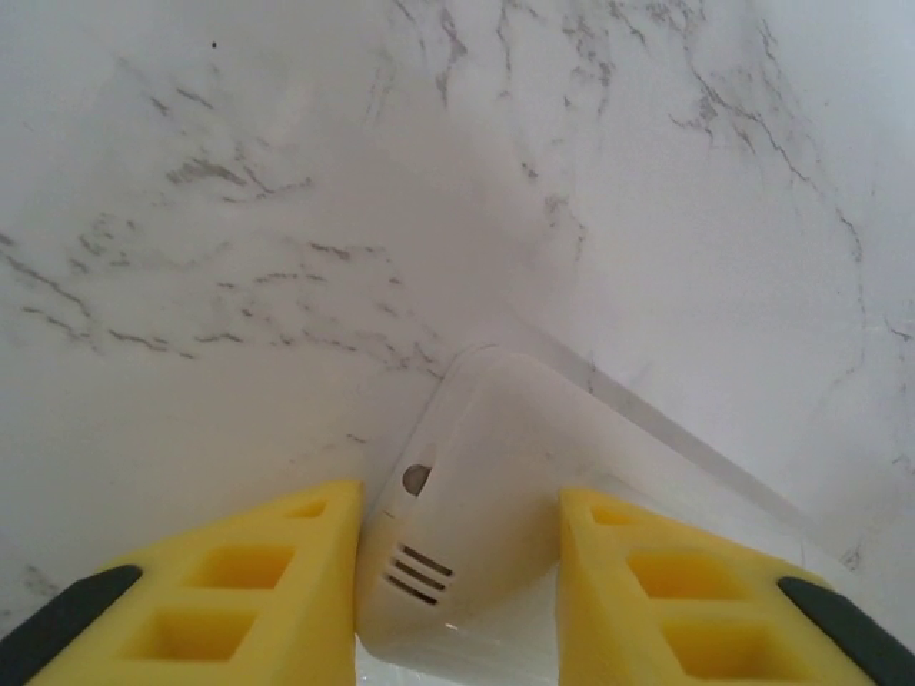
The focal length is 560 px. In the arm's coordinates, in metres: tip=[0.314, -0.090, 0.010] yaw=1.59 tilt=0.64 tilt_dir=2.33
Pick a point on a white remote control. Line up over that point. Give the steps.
White remote control: at (478, 445)
Where the gripper would land: (461, 514)
Gap right in the image ≈ -0.001 m
Gap up in the image ≈ 0.014 m
Image right, in the arm's axes = (cos(yaw), sin(yaw)) = (cos(1.59), sin(1.59)) = (-0.019, 1.000)
Image up, in the arm's axes = (-sin(yaw), cos(yaw)) = (-1.000, -0.019)
Move = gap right × image right + gap up × image up = -0.001 × (-0.019, 1.000) + 0.014 × (-1.000, -0.019) = (-0.014, -0.001) m
Goal = tip + move = (0.314, -0.090) + (-0.014, -0.001) = (0.300, -0.091) m
Distance to move = √((-0.014)² + (-0.001)²) = 0.014 m
Lined up already (within 0.02 m)? 0.014 < 0.02, so yes
